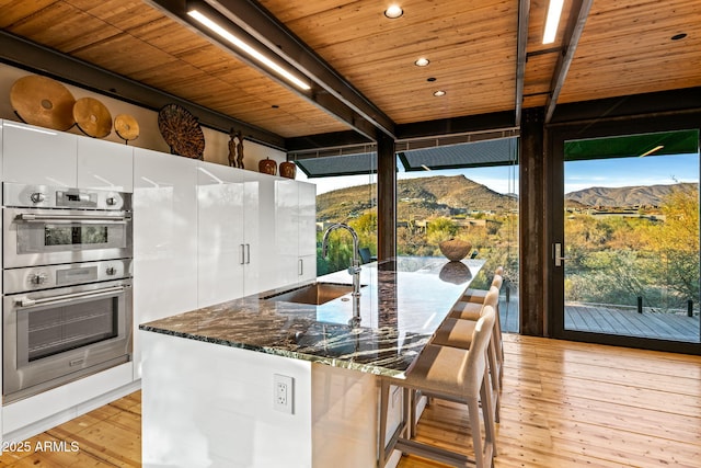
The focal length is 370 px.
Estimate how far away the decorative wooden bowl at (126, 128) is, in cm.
319.3
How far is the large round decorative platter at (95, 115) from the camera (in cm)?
289.6
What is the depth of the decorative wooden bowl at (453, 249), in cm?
370.5
